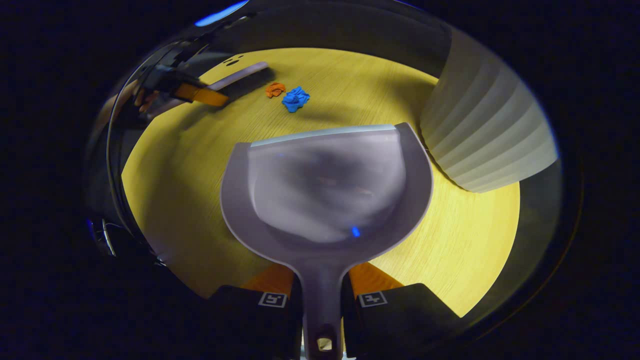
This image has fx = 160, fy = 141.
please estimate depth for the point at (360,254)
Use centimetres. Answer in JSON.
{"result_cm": 11.3}
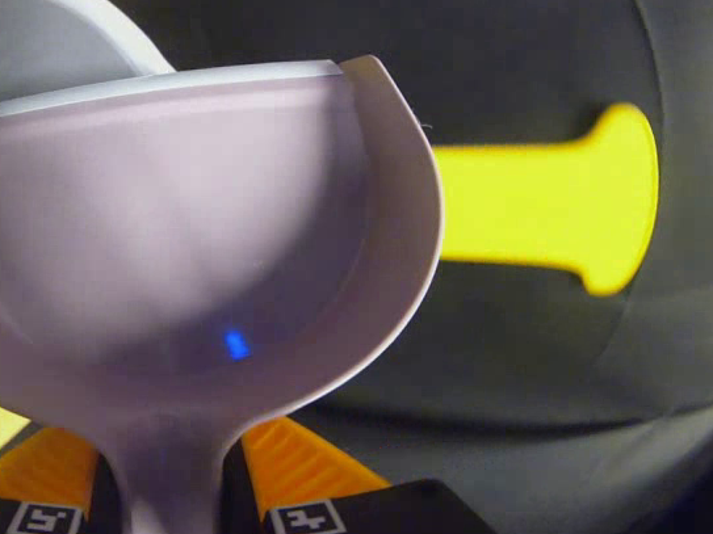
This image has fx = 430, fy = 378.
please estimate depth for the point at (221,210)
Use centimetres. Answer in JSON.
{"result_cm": 15.3}
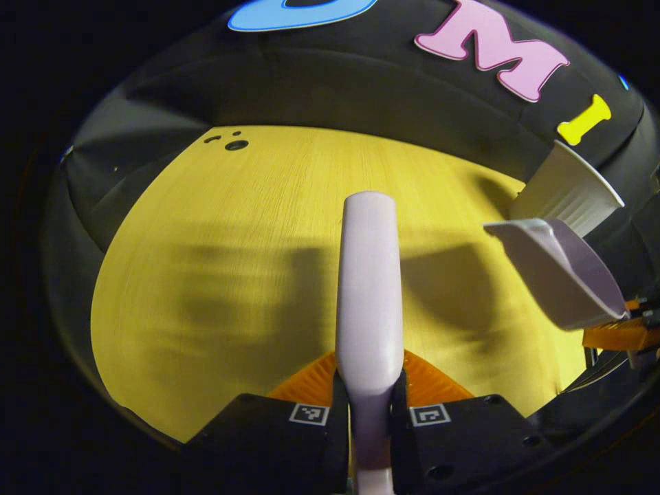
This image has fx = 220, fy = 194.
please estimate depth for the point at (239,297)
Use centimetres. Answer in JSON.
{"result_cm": 22.9}
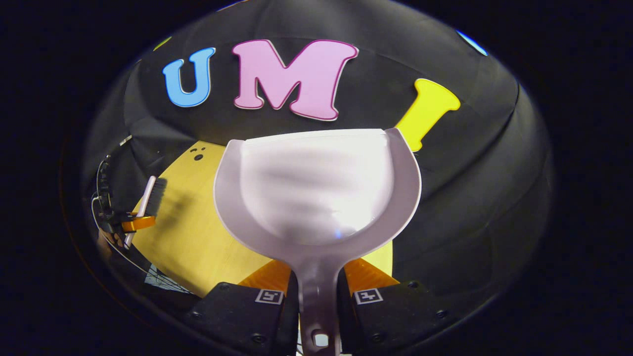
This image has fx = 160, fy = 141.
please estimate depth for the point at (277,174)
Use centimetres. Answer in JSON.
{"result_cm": 17.2}
